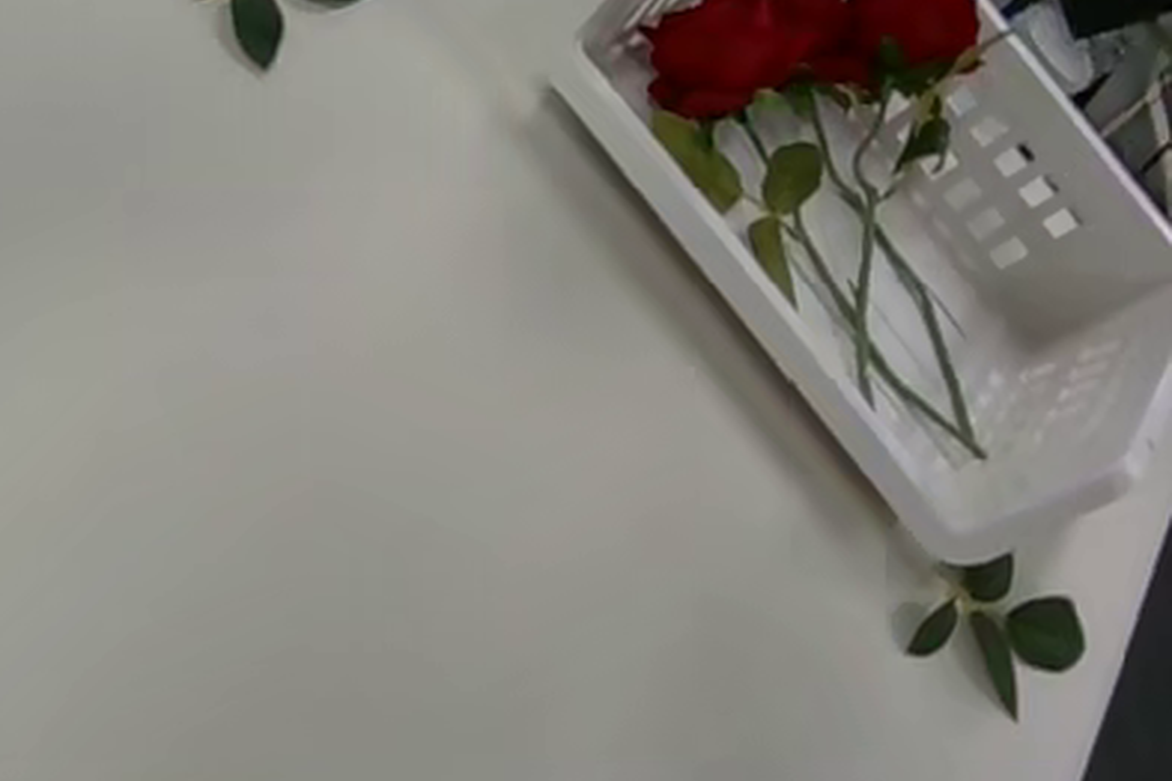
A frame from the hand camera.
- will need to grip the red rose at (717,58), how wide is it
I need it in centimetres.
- Approx. 7.1 centimetres.
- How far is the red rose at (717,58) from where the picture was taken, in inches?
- Approx. 24.7 inches.
